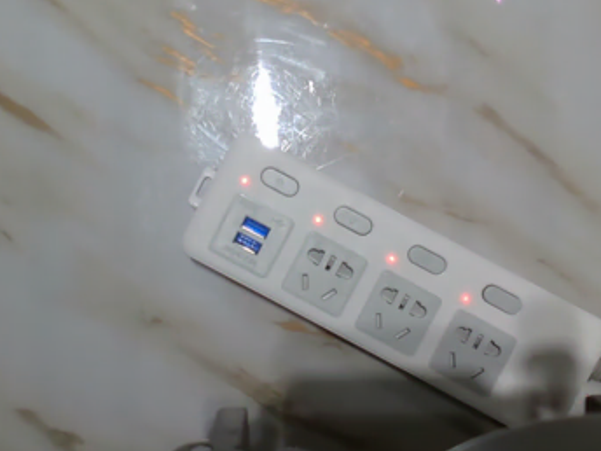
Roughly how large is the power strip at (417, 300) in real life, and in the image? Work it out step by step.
True size ~ 22.6 cm
Endpoints: (196, 184), (583, 387)
Size in pixels = sqrt((583 - 196)**2 + (387 - 184)**2) = 437 px
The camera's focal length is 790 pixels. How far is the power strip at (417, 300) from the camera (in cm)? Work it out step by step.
Distance from the camera = focal length * true size / size in pixels = 790 * 22.6 / 437 = 40.9 cm
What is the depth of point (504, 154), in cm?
42.7
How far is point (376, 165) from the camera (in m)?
0.427
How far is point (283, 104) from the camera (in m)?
0.427
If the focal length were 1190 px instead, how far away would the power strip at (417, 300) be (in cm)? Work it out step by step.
Distance from the camera = focal length * true size / size in pixels = 1190 * 22.6 / 437 = 61.5 cm
